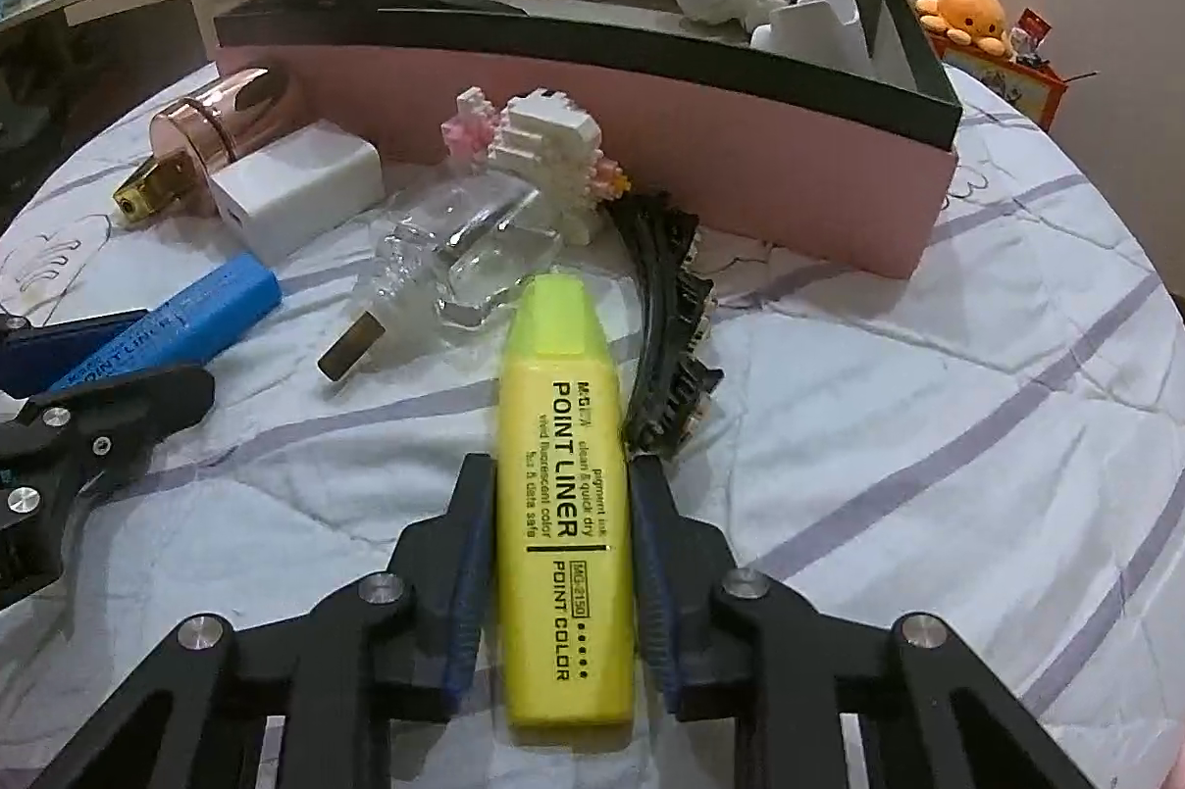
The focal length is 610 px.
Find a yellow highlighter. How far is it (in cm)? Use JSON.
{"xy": [565, 516], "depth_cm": 10.3}
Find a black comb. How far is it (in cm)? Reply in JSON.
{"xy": [668, 329], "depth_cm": 13.7}
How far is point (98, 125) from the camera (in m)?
1.675
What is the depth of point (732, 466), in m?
0.121
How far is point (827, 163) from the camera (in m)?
0.152
